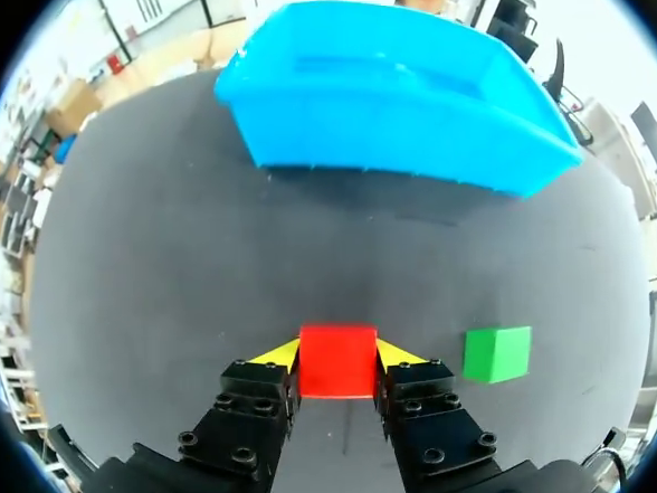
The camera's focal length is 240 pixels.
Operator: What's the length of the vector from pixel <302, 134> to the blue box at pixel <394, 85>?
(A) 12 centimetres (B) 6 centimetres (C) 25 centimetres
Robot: (B)
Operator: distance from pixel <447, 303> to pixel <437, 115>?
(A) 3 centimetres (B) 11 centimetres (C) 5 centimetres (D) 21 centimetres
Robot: (B)
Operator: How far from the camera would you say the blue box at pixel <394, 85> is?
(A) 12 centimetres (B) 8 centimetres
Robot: (B)
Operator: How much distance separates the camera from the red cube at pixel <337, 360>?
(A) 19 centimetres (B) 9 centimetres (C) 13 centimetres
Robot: (B)
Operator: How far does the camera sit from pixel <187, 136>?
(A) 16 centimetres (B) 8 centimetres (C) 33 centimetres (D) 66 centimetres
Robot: (A)
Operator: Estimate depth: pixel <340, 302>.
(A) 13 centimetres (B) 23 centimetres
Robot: (A)
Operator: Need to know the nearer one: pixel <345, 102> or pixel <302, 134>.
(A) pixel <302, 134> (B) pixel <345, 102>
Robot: (B)
